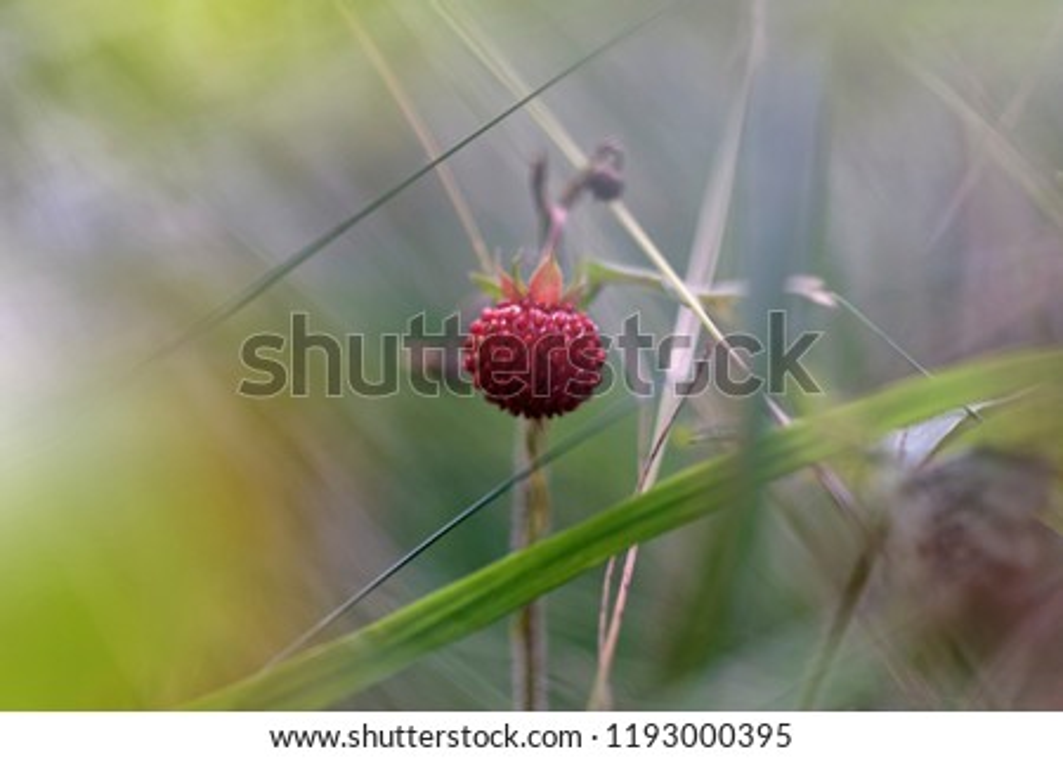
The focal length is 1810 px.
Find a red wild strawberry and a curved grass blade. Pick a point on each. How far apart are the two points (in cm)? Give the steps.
Red wild strawberry: at (535, 351), depth ≈ 15.2 cm
Curved grass blade: at (452, 523), depth ≈ 15.9 cm
Difference across the image ≈ 1.7 cm
Depth difference = 15.9 - 15.2 = 0.7 cm
Total distance = √(difference across the image² + depth difference²) = √(1.7² + 0.7²) = 1.8 cm
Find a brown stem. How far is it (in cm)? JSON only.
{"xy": [535, 611], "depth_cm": 15.9}
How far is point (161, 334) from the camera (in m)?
0.167
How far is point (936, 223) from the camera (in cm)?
16.9
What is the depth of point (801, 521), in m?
0.164
